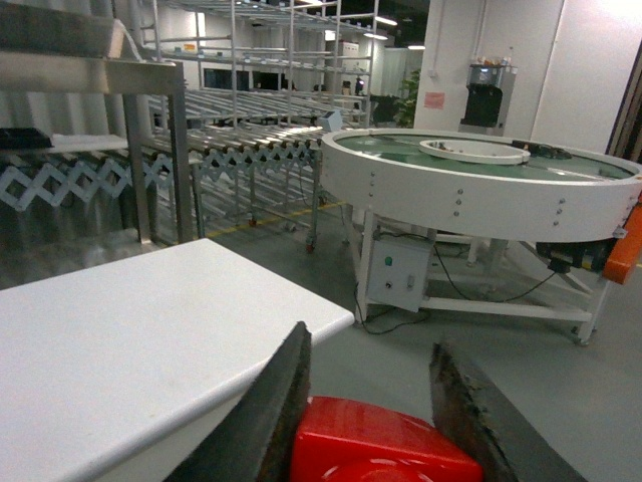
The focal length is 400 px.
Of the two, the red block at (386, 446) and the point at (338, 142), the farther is the point at (338, 142).
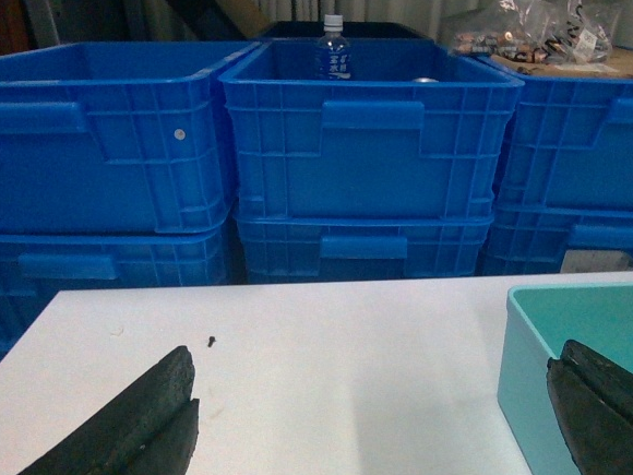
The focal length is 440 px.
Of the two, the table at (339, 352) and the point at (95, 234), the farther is the point at (95, 234).
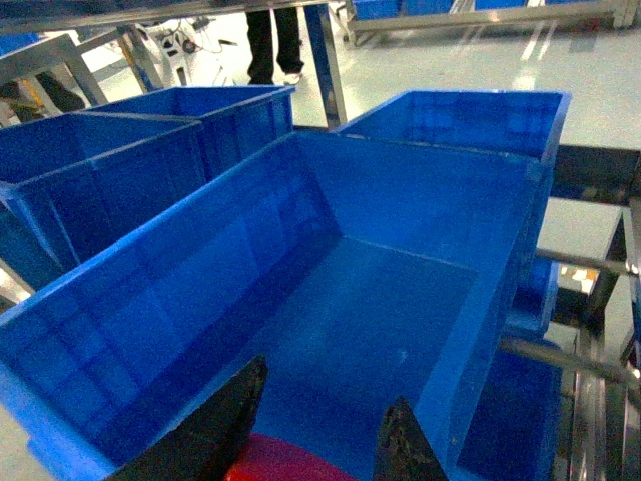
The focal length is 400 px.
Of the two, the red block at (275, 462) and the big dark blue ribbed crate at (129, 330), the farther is the big dark blue ribbed crate.
